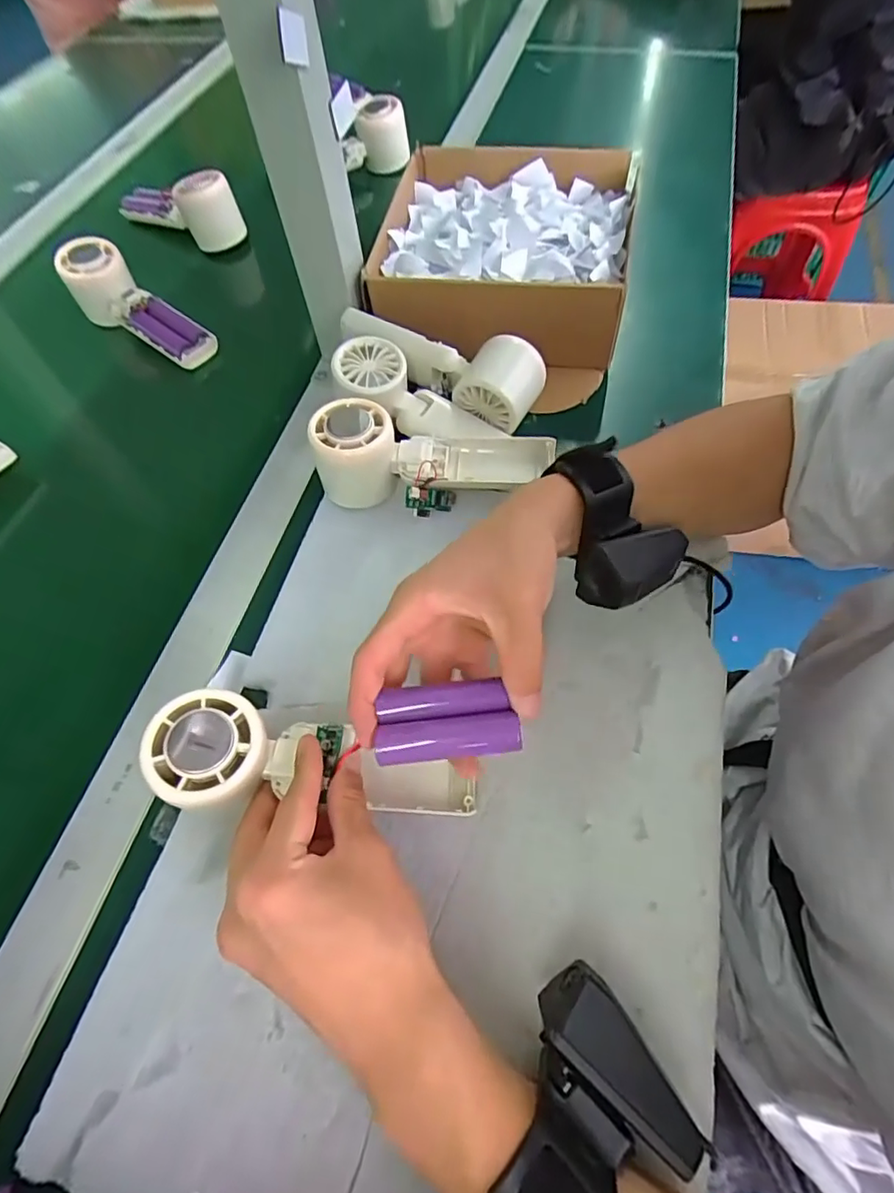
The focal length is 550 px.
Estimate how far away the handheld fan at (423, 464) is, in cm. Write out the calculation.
Opposite edges: (308, 423), (542, 473)
Actual size ≈ 16.2 cm
Size in the image = √((542 - 308)² + (473 - 423)²) = 239 px
Depth = focal length · actual size / size in the image = 550 · 16.2 / 239 = 37.3 cm
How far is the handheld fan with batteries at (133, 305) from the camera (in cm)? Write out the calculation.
Opposite edges: (62, 244), (198, 368)
Actual size ≈ 17.3 cm
Size in the image = √((198 - 62)² + (368 - 244)²) = 184 px
Depth = focal length · actual size / size in the image = 550 · 17.3 / 184 = 51.7 cm
